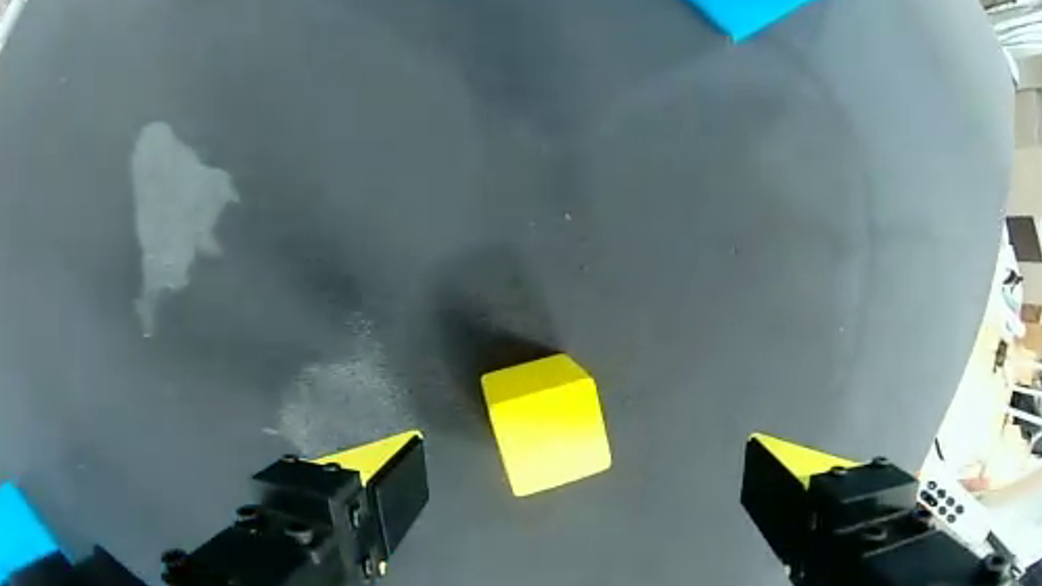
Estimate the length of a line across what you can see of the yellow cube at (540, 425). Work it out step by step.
Real span: about 2.9 cm
Opposite edges: (496, 437), (600, 410)
Span in pixels = sqrt((600 - 496)^2 + (437 - 410)^2) = 107 px
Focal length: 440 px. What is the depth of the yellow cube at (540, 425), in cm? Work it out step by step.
Distance from the camera = focal length * real span / span in pixels = 440 * 2.9 / 107 = 11.9 cm
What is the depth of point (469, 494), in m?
0.14
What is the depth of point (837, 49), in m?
0.18
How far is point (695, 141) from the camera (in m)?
0.16
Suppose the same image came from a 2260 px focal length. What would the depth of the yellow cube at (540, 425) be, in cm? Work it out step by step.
Distance from the camera = focal length * real span / span in pixels = 2260 * 2.9 / 107 = 61.3 cm
